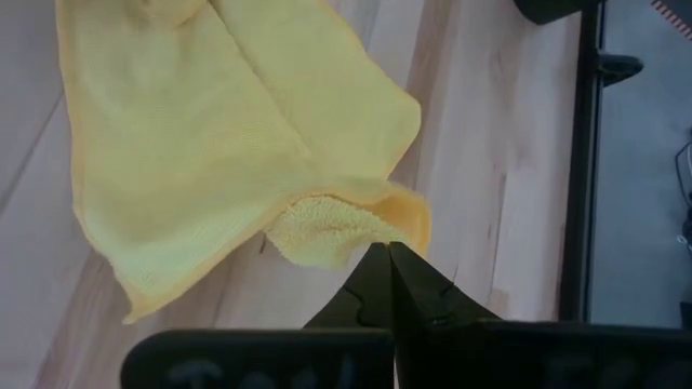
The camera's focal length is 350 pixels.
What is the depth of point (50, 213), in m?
0.192
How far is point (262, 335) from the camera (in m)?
0.035
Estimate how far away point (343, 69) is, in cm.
26.8
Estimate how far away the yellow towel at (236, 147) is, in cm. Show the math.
True size ≈ 22.9 cm
Edge pixels: (72, 163), (416, 130)
Apparent size = √((416 - 72)² + (163 - 130)²) = 346 px
Depth = focal length × true size / apparent size = 350 × 22.9 / 346 = 23.2 cm
